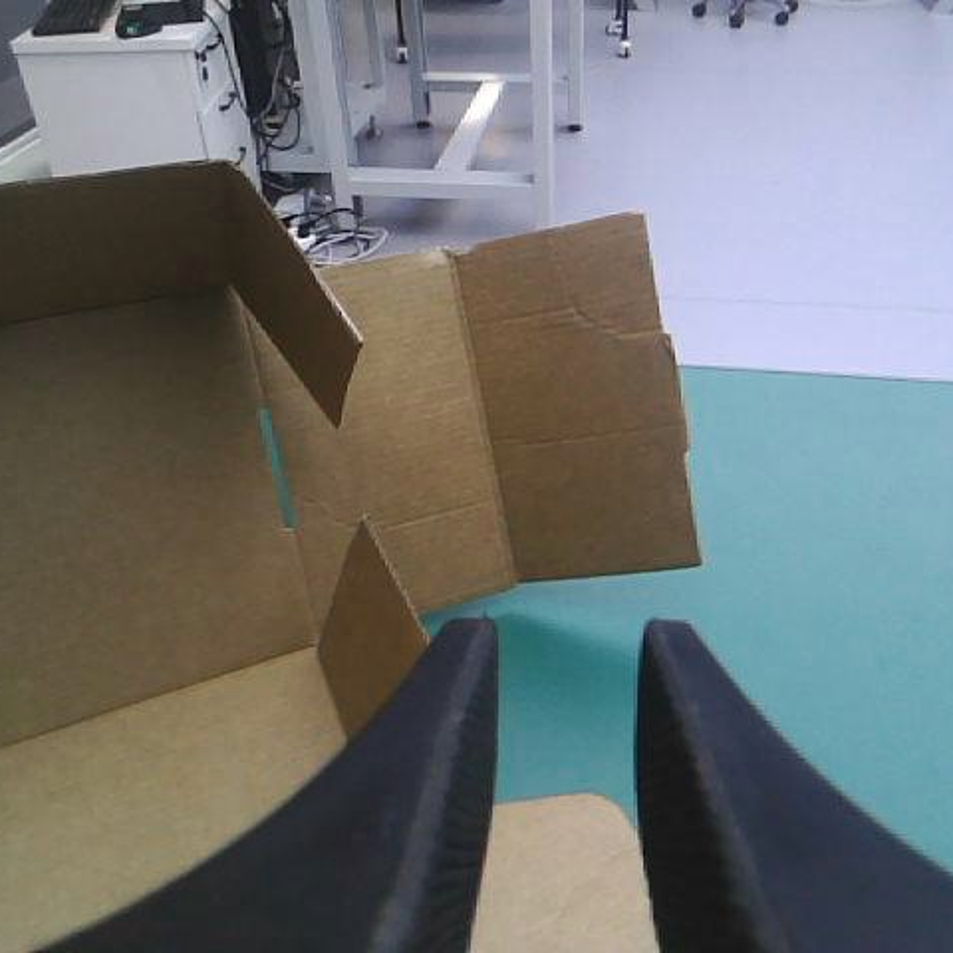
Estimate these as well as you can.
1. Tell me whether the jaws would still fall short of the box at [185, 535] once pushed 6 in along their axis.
yes
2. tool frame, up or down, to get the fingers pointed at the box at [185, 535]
down
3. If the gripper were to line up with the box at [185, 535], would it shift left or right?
left
